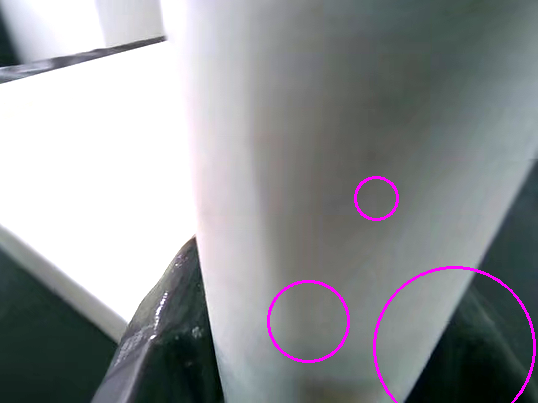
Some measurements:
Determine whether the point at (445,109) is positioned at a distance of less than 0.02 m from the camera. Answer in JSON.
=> {"value": false}
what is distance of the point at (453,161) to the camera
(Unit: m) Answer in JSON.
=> {"value_m": 0.048}
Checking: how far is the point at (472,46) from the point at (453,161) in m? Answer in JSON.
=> {"value_m": 0.015}
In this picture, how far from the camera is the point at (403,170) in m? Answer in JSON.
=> {"value_m": 0.047}
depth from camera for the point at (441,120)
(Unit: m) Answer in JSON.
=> {"value_m": 0.044}
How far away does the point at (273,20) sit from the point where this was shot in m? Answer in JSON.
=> {"value_m": 0.041}
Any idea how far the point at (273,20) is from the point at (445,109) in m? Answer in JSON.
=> {"value_m": 0.025}
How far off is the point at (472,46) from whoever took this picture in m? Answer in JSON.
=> {"value_m": 0.040}
